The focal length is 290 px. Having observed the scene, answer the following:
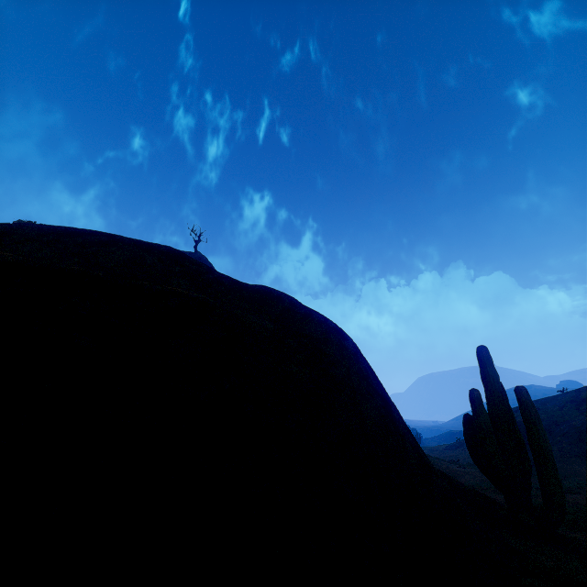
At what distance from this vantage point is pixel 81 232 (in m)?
6.79

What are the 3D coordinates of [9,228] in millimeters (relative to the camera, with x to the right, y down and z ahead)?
(-5894, -1343, 6094)

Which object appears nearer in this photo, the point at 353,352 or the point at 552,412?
the point at 353,352

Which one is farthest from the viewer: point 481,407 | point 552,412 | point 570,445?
point 552,412

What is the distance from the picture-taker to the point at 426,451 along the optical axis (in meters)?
40.2

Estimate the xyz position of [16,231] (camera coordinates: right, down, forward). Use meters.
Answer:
(-5.68, -1.27, 6.03)

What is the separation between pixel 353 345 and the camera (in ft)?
22.2

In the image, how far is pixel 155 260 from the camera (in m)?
7.09

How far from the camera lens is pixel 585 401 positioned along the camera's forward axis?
27.7m

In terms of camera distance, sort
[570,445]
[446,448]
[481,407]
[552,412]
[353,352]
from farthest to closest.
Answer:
[446,448] → [552,412] → [570,445] → [481,407] → [353,352]

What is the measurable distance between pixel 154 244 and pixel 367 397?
6.65m

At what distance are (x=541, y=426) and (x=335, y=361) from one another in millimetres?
5177

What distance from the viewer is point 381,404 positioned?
557 cm

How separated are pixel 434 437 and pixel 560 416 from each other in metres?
59.0

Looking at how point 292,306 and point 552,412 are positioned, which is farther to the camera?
point 552,412

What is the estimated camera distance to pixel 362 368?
6.11 meters

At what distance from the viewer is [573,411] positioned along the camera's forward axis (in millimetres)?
26516

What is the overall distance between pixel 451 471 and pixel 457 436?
227 feet

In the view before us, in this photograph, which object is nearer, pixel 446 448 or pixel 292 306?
pixel 292 306

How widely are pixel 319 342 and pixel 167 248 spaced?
5.16 meters

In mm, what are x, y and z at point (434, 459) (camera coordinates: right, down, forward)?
(9099, 10759, 18969)

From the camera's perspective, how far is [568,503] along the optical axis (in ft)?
31.1

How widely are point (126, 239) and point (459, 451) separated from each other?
38.3 metres
